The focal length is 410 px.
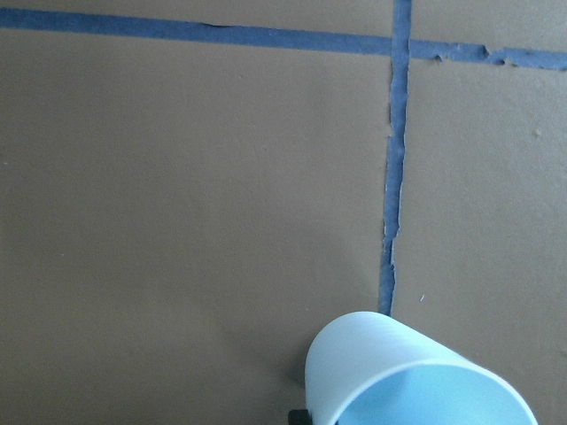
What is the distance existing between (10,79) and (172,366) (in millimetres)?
163

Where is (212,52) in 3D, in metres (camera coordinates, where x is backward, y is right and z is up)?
(-0.208, -0.036, 0.082)

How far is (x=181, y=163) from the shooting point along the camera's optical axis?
209mm

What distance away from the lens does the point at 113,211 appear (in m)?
0.206

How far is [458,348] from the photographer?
0.741ft

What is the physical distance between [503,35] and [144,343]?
0.251m

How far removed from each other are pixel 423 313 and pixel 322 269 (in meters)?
0.061

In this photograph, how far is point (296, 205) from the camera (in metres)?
0.215

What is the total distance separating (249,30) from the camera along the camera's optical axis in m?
0.210

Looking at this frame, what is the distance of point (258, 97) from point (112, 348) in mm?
147

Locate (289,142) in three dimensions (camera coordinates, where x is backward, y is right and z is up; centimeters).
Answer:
(-21.3, 0.3, 3.8)

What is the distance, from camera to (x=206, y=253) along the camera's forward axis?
0.211 m

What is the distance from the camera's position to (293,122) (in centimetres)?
21.3

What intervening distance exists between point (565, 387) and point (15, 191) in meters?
0.314

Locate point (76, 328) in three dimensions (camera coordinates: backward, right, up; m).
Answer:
(-0.206, -0.104, -0.057)

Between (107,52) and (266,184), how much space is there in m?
0.102

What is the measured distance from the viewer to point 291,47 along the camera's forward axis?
0.212 meters

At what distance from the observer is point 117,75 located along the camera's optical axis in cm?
20.4
